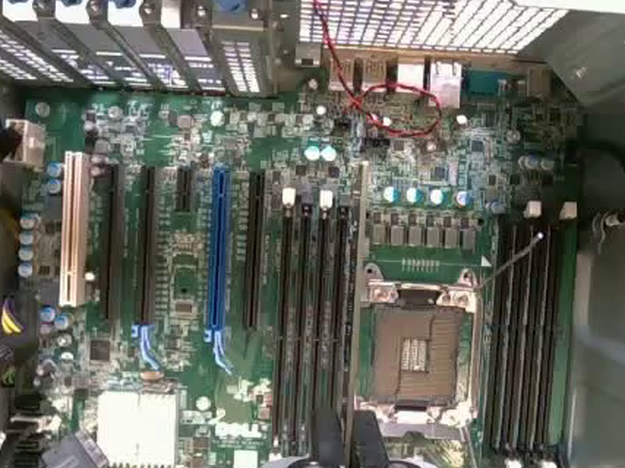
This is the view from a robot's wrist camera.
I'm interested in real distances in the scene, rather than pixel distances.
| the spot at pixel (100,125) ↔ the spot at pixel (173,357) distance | 13.9 centimetres |
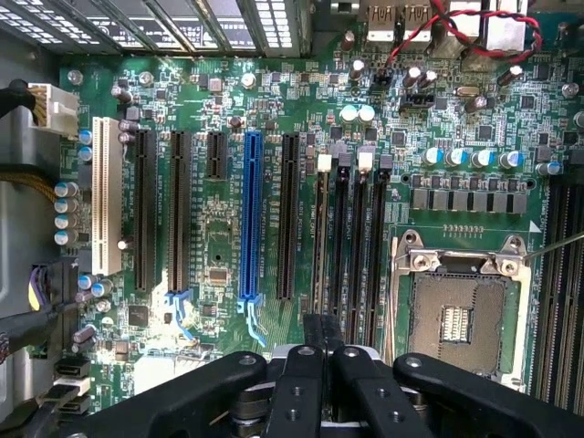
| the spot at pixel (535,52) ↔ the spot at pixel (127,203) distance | 23.4 centimetres |
